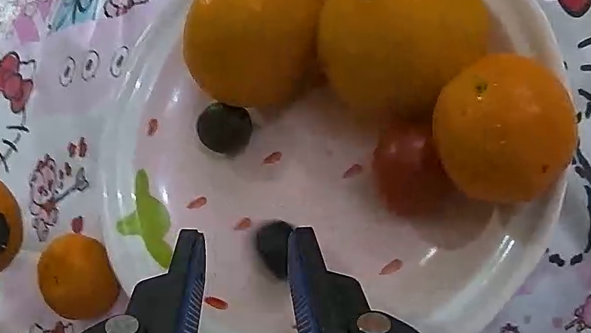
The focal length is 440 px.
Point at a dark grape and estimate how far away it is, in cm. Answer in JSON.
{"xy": [272, 246], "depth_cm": 16.6}
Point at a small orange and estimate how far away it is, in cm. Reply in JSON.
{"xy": [76, 274], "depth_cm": 19.1}
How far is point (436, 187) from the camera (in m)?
0.130
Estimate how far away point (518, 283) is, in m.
0.101
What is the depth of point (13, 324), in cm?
22.8
